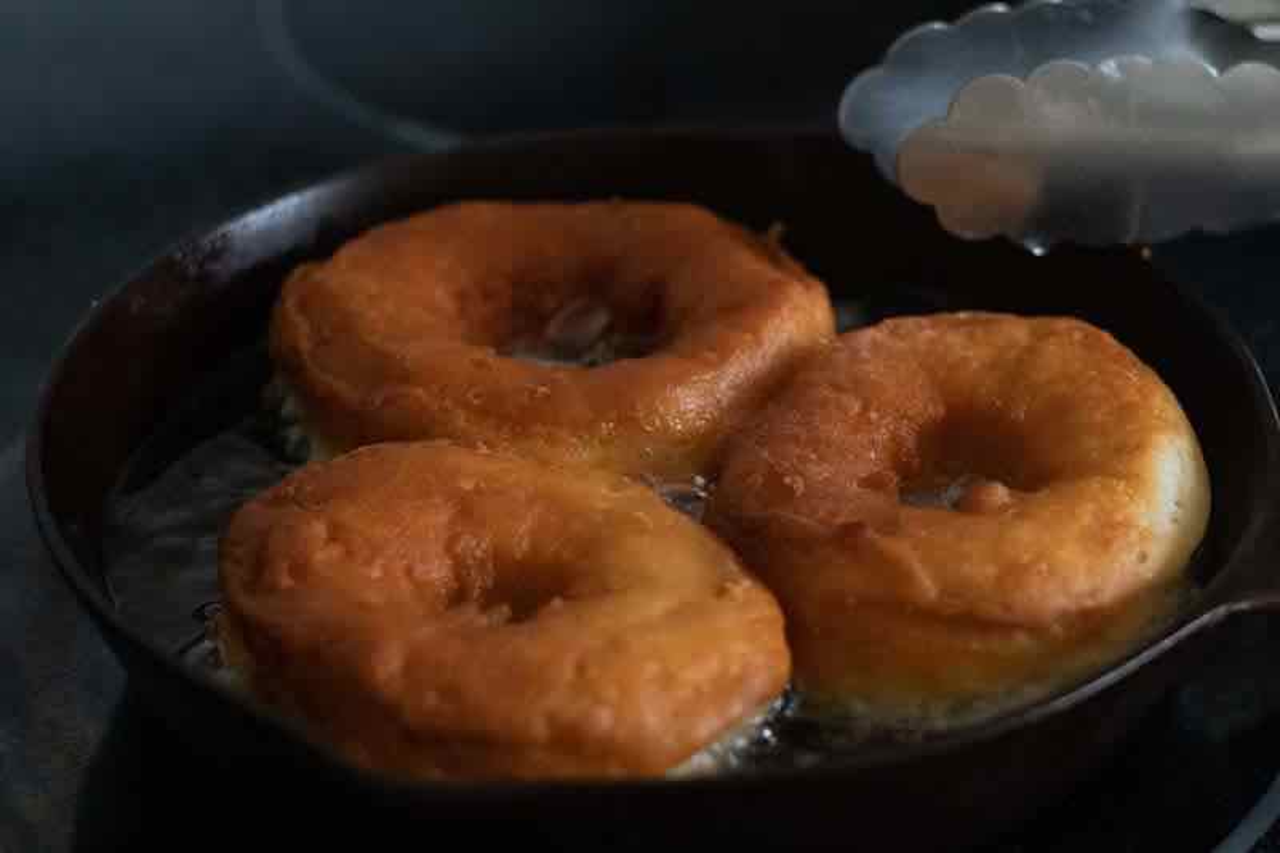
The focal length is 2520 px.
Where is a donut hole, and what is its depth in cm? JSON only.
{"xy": [588, 333], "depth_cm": 49.7}
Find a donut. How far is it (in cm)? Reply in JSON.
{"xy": [493, 615], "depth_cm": 39.6}
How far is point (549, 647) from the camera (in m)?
0.380
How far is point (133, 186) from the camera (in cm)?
61.5
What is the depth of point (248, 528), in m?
0.414
